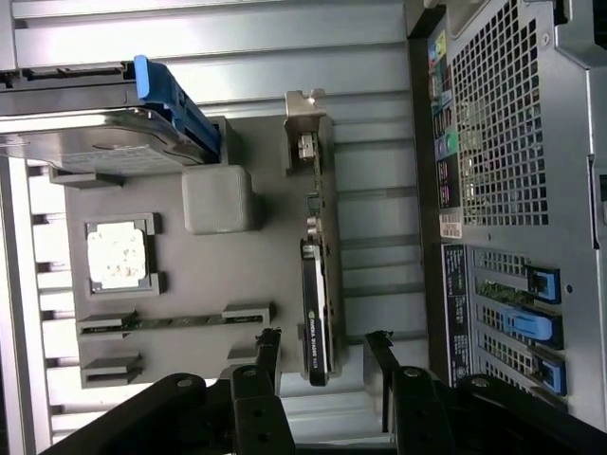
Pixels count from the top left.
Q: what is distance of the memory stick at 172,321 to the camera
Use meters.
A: 0.288
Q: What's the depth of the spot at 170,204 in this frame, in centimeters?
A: 29.7
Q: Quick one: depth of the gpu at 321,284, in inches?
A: 8.9
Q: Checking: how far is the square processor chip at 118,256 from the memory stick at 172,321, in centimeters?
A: 6.5
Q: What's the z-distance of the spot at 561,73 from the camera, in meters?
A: 0.148
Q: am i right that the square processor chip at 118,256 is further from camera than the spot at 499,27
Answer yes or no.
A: yes
